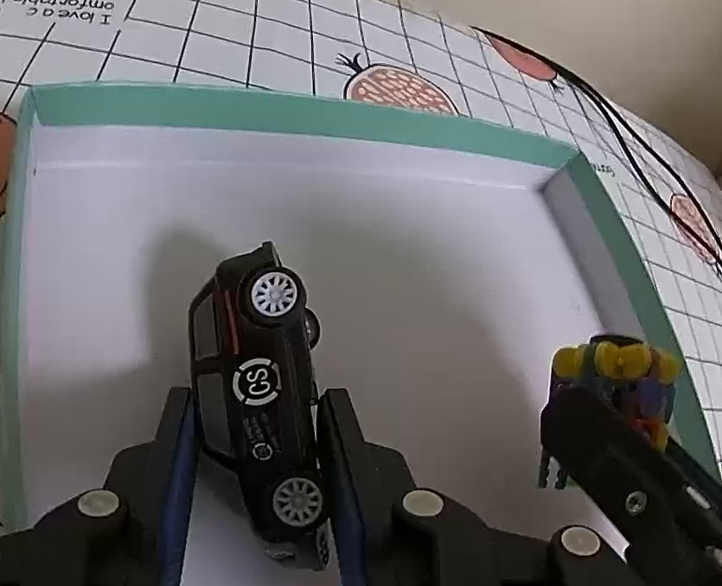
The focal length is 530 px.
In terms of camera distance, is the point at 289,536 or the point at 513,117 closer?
the point at 289,536

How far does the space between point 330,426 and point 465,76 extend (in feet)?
0.796

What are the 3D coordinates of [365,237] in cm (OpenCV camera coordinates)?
(0.2, -1.9, 18.2)

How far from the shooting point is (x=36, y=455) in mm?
104

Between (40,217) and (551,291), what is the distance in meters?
0.192

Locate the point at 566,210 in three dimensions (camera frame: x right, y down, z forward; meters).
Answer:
(0.094, -0.035, 0.226)

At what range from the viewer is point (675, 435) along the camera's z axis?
18.6 centimetres

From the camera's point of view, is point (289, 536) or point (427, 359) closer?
point (289, 536)

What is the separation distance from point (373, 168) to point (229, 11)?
113 millimetres

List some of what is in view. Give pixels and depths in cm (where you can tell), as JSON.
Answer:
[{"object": "chain toy", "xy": [612, 373]}, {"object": "teal-rimmed box", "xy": [11, 296], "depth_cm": 10.2}, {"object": "black toy car", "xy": [266, 394], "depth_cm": 10.5}]

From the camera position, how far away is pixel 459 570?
0.226ft

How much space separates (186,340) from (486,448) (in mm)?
98

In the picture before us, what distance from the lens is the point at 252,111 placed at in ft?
0.527

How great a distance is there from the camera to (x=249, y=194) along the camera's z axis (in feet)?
0.552

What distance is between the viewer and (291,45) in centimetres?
22.8

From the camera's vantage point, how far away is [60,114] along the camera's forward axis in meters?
0.132

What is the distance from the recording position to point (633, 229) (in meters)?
0.286

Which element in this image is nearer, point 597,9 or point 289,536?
point 289,536
